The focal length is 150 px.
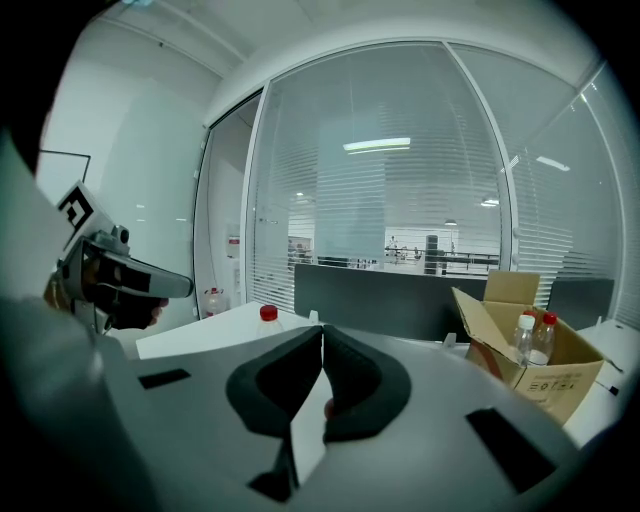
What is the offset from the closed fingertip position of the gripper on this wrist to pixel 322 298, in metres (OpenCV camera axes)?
(0.011, 0.142, 0.498)

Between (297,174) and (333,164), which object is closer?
(333,164)

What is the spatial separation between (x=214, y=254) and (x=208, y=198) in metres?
0.702

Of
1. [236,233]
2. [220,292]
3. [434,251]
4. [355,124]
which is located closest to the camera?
[434,251]

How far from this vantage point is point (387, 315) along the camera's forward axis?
501 millimetres

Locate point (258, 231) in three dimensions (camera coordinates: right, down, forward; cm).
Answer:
(-36.8, -11.6, 84.0)

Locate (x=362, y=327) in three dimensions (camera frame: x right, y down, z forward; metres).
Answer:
(0.160, 0.298, 0.541)

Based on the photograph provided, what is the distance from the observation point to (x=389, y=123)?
507 millimetres

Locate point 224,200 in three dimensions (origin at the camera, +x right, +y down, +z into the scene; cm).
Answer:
(-130.4, -68.4, 177.0)

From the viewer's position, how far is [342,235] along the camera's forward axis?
64.1 centimetres

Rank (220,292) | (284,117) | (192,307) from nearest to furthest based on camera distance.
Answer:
1. (284,117)
2. (192,307)
3. (220,292)

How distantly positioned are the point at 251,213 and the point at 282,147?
423 mm

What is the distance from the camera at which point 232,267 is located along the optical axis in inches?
68.14

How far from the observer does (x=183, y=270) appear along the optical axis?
3.774 feet

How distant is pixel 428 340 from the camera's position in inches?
17.23

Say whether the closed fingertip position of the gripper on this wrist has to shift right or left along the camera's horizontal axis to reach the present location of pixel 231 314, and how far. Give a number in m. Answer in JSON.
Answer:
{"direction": "left", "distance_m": 0.415}

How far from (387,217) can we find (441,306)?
38.4 centimetres

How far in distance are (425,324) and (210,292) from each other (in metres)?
2.054

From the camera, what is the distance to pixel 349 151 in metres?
0.598

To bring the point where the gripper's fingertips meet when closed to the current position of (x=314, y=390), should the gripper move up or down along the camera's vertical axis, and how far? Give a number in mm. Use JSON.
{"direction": "down", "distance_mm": 285}

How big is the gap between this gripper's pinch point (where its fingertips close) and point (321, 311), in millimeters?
540

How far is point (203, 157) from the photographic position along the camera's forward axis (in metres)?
1.220

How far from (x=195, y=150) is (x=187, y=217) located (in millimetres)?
715

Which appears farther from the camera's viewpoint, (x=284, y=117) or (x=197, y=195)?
(x=197, y=195)

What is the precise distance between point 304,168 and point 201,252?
1611 millimetres

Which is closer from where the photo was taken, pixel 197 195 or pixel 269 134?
pixel 269 134

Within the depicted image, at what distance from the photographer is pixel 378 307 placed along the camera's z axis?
0.514m
